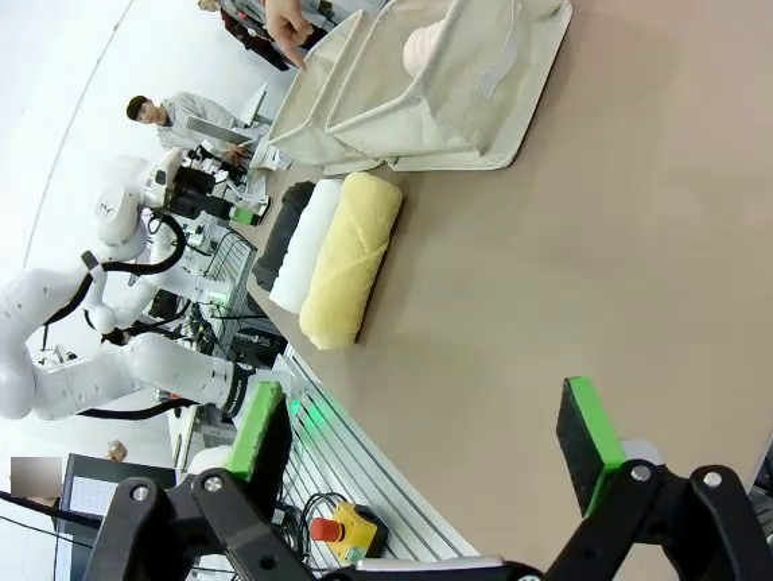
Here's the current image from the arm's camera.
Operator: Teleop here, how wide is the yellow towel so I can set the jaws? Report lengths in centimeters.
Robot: 7.7 centimeters
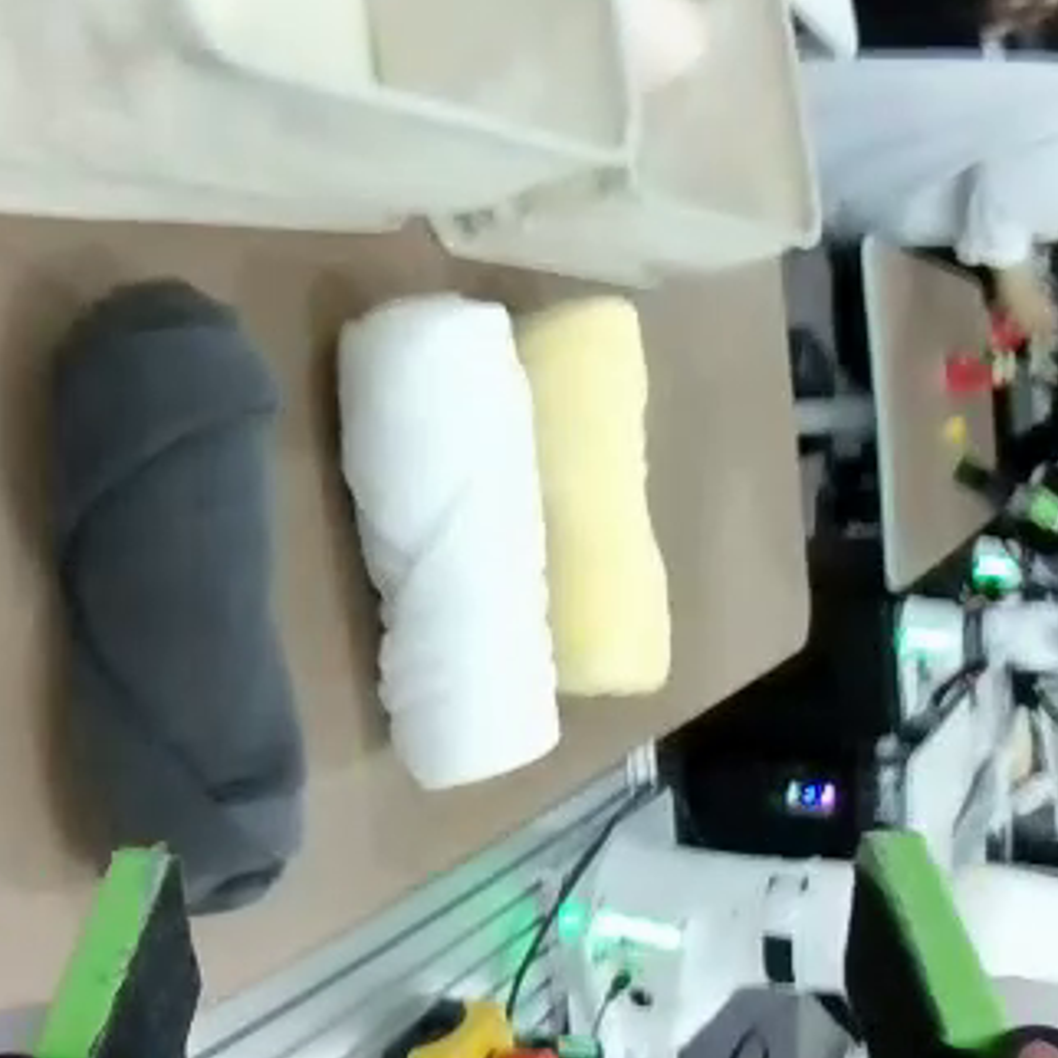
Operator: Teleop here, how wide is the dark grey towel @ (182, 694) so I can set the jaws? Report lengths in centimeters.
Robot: 6.9 centimeters
